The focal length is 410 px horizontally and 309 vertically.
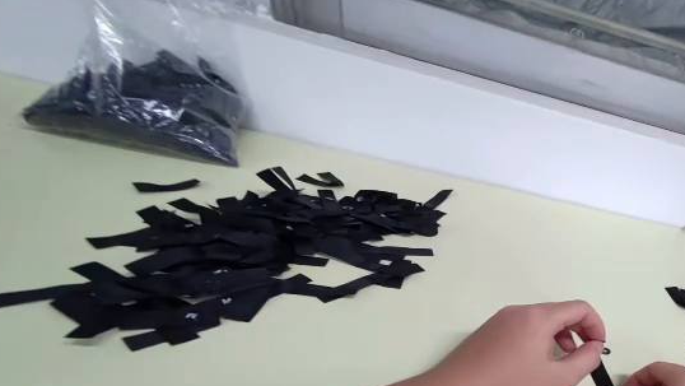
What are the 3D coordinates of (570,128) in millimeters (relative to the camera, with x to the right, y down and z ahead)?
(266, -124, 506)

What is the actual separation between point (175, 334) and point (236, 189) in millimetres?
231

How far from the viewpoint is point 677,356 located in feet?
0.827

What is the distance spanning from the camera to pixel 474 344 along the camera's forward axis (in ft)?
0.759

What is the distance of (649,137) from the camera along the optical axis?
0.477 m

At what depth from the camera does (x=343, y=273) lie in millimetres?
381

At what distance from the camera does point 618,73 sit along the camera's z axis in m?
0.552

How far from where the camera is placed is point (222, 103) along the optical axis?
0.607 metres

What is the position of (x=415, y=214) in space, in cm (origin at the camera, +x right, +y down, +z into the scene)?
(6.9, 2.4, 47.7)

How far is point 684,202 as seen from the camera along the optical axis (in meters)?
0.475

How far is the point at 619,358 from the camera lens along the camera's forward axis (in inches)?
10.28

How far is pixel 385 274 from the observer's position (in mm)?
376

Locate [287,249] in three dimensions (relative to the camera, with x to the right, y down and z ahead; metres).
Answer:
(-0.046, 0.063, 0.402)

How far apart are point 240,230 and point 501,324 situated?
0.805ft

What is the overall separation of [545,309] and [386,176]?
36.6cm

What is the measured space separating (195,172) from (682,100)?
61.4 centimetres
